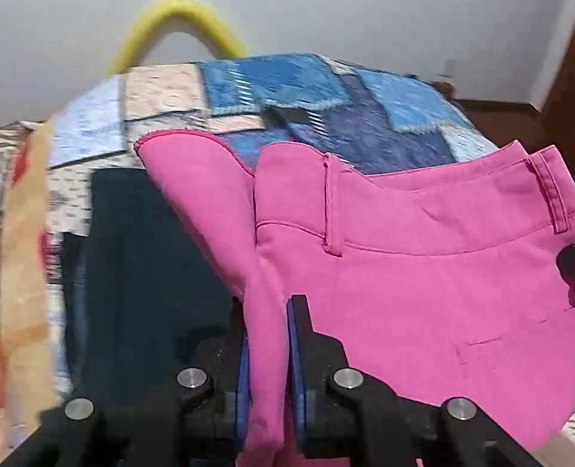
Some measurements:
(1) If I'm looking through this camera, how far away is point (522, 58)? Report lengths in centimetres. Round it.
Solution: 165cm from the camera.
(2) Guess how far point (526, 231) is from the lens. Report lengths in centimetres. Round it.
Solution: 18cm or so.
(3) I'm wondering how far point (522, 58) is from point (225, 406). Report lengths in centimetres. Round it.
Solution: ~237cm
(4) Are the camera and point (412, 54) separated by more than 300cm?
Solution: no
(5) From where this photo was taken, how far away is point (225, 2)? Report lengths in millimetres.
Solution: The depth is 1101mm.
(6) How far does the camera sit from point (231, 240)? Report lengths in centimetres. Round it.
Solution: It's about 12cm away.
